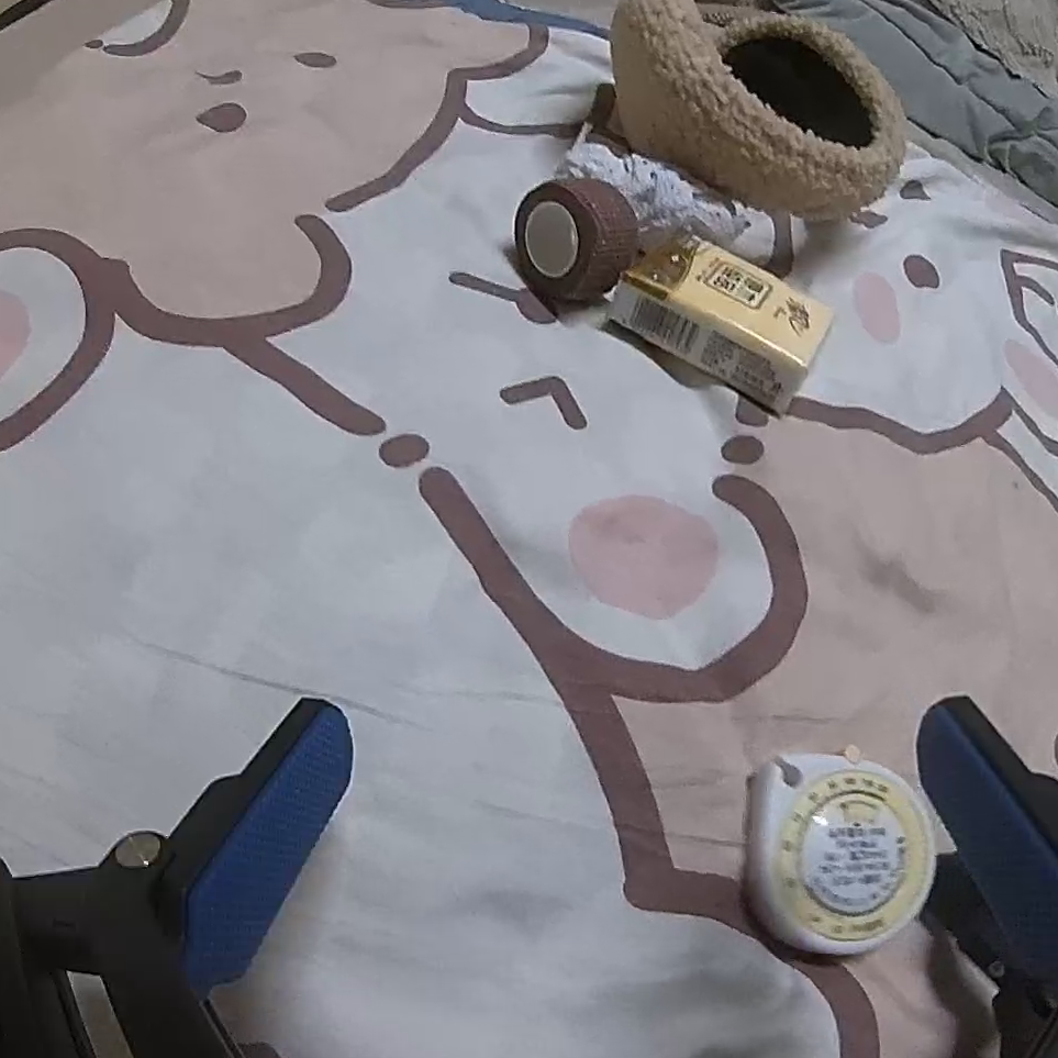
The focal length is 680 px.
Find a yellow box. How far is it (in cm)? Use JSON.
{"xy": [705, 305], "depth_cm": 22.5}
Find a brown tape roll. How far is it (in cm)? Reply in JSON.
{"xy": [571, 226], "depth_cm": 22.4}
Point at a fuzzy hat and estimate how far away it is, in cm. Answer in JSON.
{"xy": [731, 102], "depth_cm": 23.1}
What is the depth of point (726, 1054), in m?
0.115
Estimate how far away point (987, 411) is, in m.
0.287
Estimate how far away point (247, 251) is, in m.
0.202
